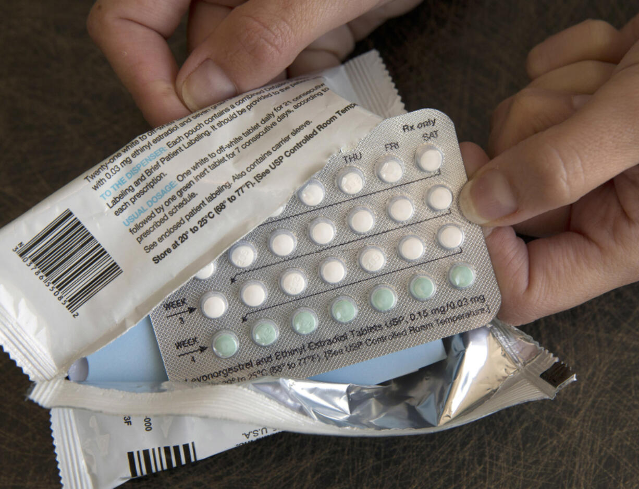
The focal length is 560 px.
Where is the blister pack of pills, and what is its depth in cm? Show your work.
Position in the image: (342, 268)
Endpoints: (168, 368), (464, 181)
Size in the image = √((464 - 168)² + (368 - 181)²) = 350 px
Actual size ≈ 9.7 cm
Depth = focal length × actual size / size in the image = 560 × 9.7 / 350 = 15.5 cm
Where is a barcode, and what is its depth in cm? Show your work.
Position in the image: (71, 260)
Endpoints: (41, 230), (100, 289)
Size in the image = √((100 - 41)² + (289 - 230)²) = 83 px
Actual size ≈ 2.1 cm
Depth = focal length × actual size / size in the image = 560 × 2.1 / 83 = 14.2 cm
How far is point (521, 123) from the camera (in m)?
0.168
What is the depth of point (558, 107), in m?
0.164
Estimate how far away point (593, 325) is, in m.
0.188
